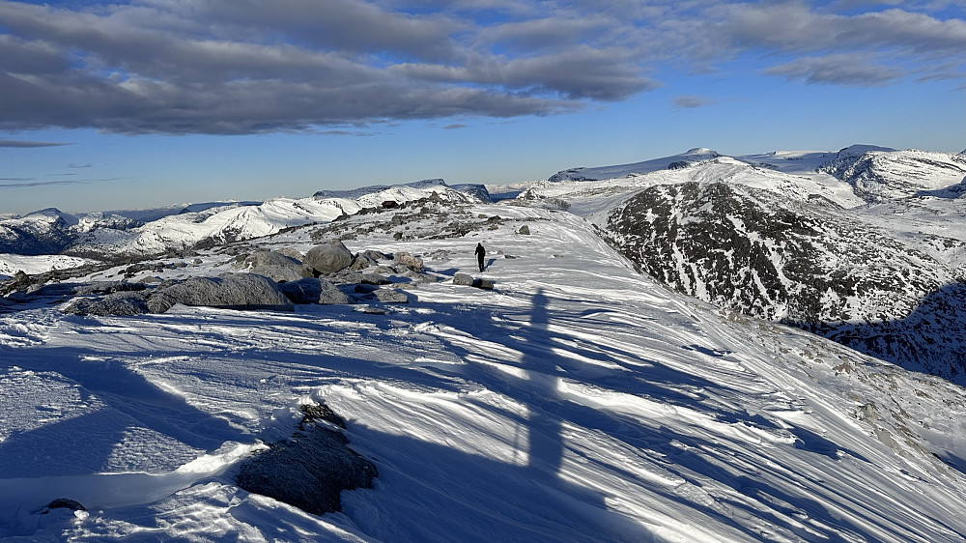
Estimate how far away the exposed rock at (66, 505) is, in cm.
299.6
